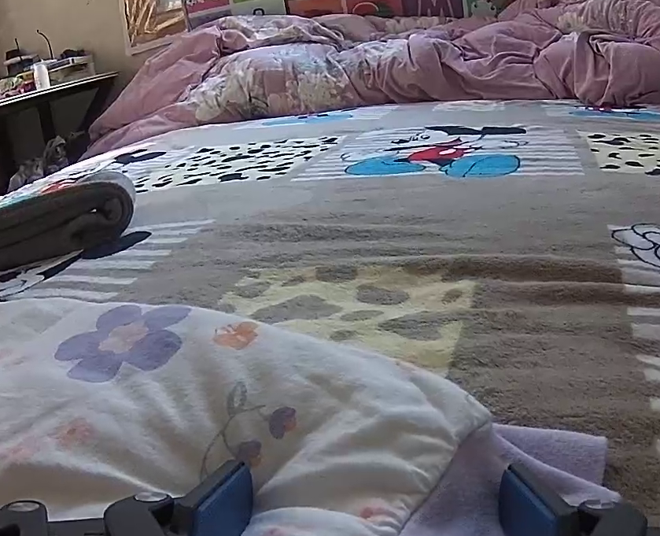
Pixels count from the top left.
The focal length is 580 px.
**Question:** how far away is the spot at pixel (250, 134) from the camera in this shot
I need it in feet. Format: JSON
**Answer:** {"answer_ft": 3.4}

**Question:** how far away is the spot at pixel (395, 36) from the camera in this shot
I need it in feet. Format: JSON
**Answer:** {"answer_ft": 4.7}

**Question:** how far away is the spot at pixel (295, 29) from the camera in this shot
I need it in feet. Format: JSON
**Answer:** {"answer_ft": 4.8}

**Question:** how far away is the spot at pixel (646, 38) from the camera in this shot
I need it in feet. Format: JSON
**Answer:** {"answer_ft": 3.5}

